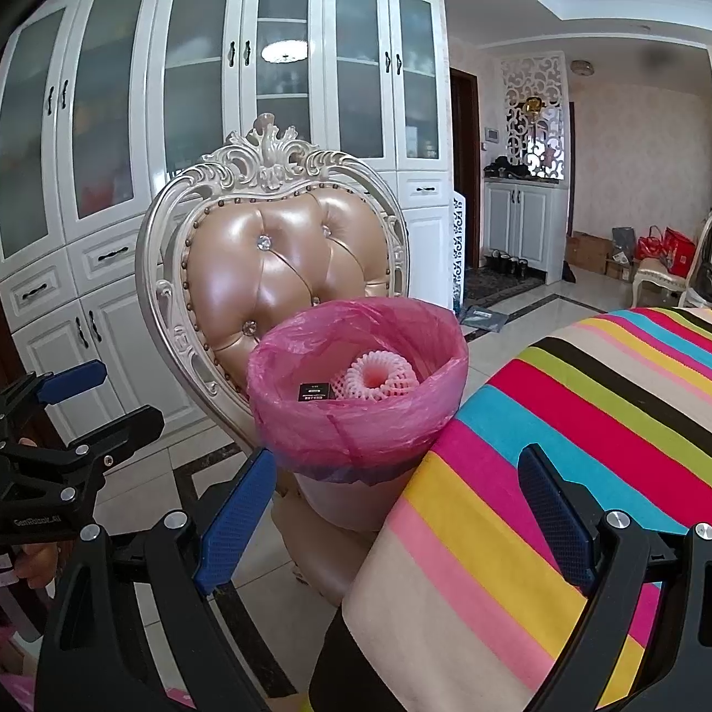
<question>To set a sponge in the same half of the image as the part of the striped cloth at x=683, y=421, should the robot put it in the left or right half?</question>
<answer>right</answer>
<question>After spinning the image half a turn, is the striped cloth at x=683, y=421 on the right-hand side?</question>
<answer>no</answer>
